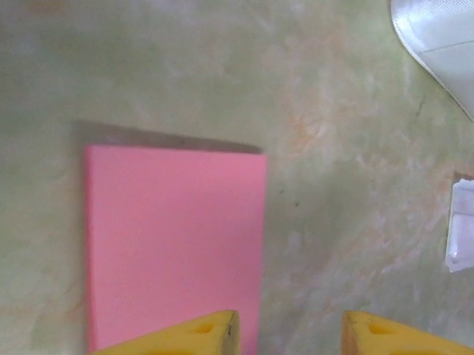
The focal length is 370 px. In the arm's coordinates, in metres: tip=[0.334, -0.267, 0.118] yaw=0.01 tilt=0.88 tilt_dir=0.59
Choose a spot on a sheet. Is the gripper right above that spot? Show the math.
Sheet: pixel (174, 237)
Where the gripper would land: (130, 240)
Gap right in the picture ≈ 0.022 m
Gap up in the picture ≈ -0.002 m
Picture right, in the arm's axes = (cos(yaw), sin(yaw)) = (cos(0.01), sin(0.01)) = (1.000, 0.010)
Picture up, in the arm's axes = (-sin(yaw), cos(yaw)) = (-0.010, 1.000)
Move = gap right × picture right + gap up × picture up = 0.022 × (1.000, 0.010) + (-0.002) × (-0.010, 1.000) = (0.022, -0.002) m
Target = tip + move = (0.334, -0.267) + (0.022, -0.002) = (0.356, -0.269) m
Distance to move = √(0.022² + (-0.002)²) = 0.022 m
Lined up (within 0.02 m)? 0.022 ≥ 0.02, so no
